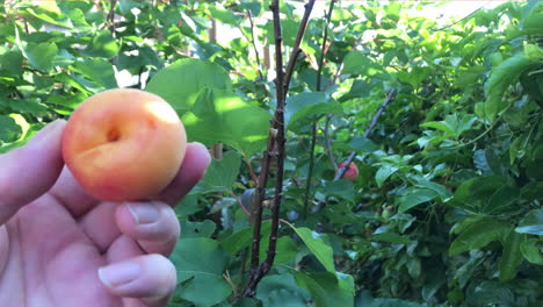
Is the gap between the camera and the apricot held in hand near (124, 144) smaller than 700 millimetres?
yes

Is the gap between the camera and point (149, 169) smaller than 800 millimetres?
yes

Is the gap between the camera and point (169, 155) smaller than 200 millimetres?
no

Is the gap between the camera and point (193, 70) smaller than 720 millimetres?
yes

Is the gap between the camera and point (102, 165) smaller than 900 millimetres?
yes

